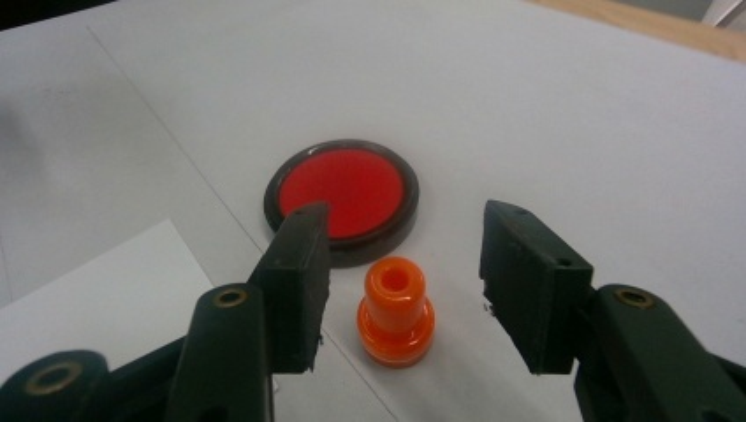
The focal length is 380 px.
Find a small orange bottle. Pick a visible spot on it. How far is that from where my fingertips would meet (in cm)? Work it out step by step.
Where the fingertips would meet: pixel (402, 232), depth ≈ 11.2 cm
Small orange bottle: pixel (394, 312), depth ≈ 11.3 cm
Forward = object depth - fingertip depth = 11.3 - 11.2 = 0.1 cm
Right of the fingertips ≈ -0.2 cm
Down from the fingertips ≈ 2.4 cm
Straight-line distance = sqrt(forward^2 + right^2 + down^2) = sqrt(0.1^2 + (-0.2)^2 + 2.4^2) = 2.4 cm
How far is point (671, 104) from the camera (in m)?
0.22
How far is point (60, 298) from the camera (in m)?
0.16
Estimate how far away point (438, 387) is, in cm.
12.5
